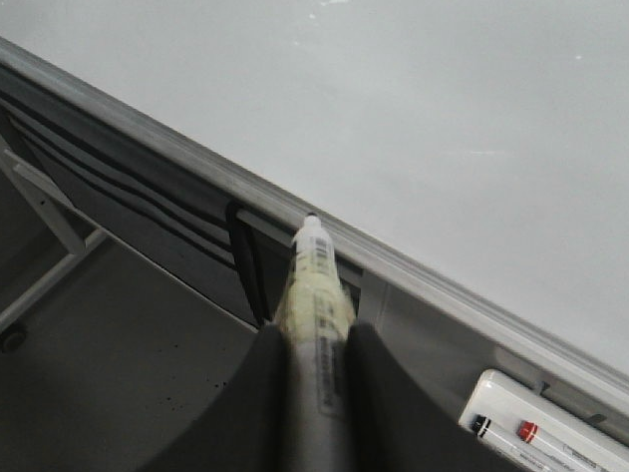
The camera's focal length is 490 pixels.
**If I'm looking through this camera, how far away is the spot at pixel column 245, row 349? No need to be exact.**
Looks like 1129 mm.

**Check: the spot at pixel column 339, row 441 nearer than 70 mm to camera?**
nope

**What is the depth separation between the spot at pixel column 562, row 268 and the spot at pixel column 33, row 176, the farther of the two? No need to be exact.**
Around 644 mm deeper.

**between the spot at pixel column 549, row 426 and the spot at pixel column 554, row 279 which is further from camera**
Looks like the spot at pixel column 549, row 426.

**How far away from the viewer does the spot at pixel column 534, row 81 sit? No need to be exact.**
218 mm from the camera.

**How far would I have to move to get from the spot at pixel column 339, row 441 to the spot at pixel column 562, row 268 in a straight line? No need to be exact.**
The distance is about 188 mm.

